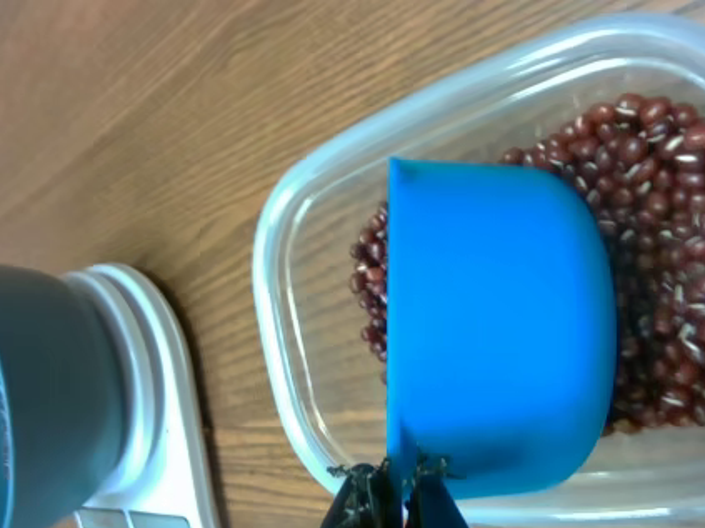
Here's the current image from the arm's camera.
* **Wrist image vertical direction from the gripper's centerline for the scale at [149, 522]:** down
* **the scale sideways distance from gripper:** left 6.5 inches
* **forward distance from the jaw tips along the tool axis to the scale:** 6.9 inches
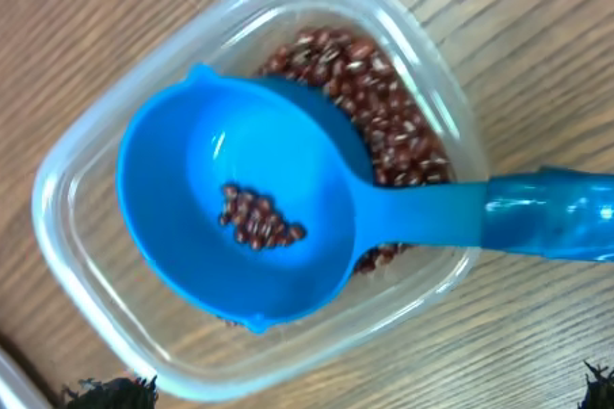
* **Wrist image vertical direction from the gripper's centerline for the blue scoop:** up
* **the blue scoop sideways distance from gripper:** left 1.8 inches
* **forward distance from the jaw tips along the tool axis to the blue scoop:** 4.1 inches
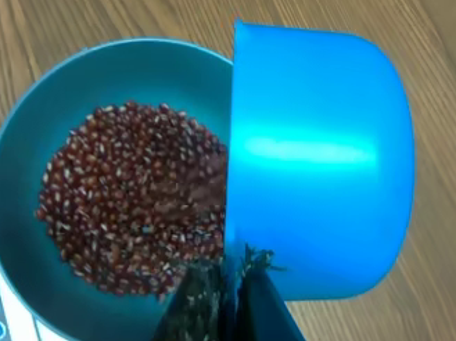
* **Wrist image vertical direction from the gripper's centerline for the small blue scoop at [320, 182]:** up
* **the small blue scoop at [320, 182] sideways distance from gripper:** right 0.7 inches
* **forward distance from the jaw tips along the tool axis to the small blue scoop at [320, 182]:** 0.4 inches
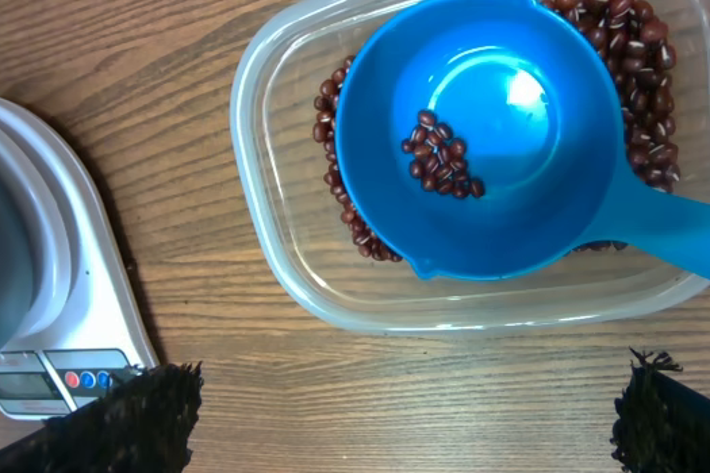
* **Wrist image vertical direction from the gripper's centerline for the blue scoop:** up
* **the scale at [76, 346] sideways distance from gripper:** left 8.5 inches
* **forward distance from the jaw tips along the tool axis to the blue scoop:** 3.8 inches
